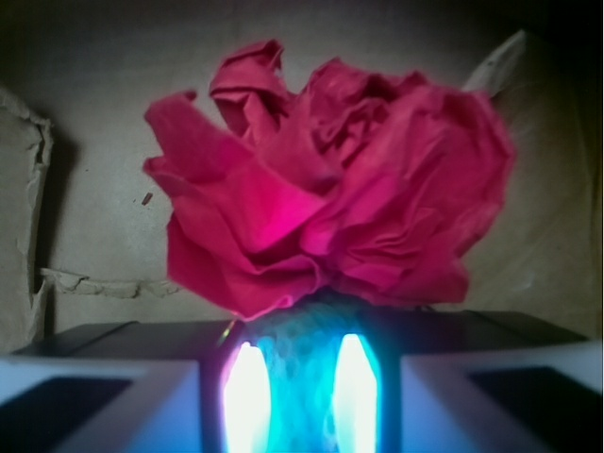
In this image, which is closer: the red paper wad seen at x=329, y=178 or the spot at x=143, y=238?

red paper wad seen at x=329, y=178

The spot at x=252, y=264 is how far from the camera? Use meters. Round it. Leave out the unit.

0.05

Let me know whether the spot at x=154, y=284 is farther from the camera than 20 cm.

No

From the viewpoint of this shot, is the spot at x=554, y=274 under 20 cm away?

Yes

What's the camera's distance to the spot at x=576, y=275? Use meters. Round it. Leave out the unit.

0.08

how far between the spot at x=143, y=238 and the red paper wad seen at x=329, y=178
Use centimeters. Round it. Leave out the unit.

6

